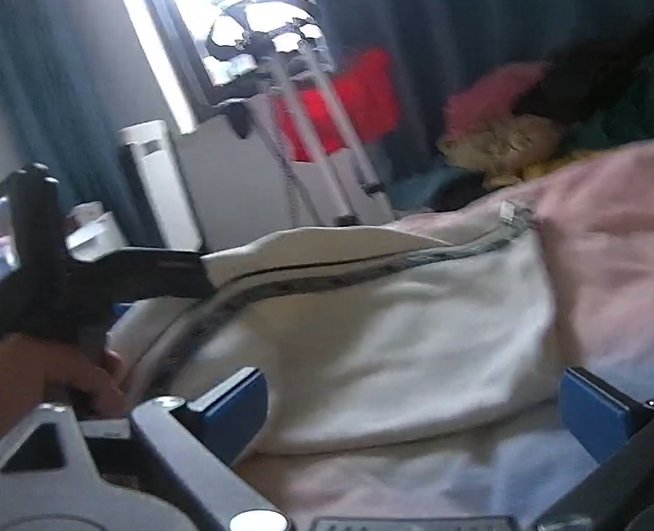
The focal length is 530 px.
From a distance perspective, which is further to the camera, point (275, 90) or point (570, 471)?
point (275, 90)

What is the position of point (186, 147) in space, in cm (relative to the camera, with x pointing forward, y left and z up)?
(179.7, 51.0, 41.5)

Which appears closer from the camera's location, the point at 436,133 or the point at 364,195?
the point at 364,195

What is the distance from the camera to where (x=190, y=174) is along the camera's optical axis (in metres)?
1.826

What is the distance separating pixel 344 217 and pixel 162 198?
1.388 feet

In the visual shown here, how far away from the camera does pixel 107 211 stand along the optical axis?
1876 mm

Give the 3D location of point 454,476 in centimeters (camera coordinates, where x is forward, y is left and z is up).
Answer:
(26.4, -6.6, -11.6)

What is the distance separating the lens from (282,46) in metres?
1.068

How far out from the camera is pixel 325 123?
1226 mm

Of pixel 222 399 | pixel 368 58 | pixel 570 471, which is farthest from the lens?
pixel 368 58

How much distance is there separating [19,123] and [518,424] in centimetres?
215.1

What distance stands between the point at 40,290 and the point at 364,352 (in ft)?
0.797

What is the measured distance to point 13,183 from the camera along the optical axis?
0.231 metres

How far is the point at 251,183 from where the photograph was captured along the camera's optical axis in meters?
1.771

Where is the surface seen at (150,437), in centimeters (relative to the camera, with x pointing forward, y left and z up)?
(8.3, 3.1, -2.9)

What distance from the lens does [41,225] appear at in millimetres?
242

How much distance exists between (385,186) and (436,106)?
0.941ft

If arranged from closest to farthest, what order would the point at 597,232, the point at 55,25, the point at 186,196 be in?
the point at 597,232 < the point at 186,196 < the point at 55,25

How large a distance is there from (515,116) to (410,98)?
33.8 centimetres

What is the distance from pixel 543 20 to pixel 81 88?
1.576m

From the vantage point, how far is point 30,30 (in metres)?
1.649

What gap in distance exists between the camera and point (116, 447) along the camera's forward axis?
0.086 metres

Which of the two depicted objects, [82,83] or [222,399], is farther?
[82,83]
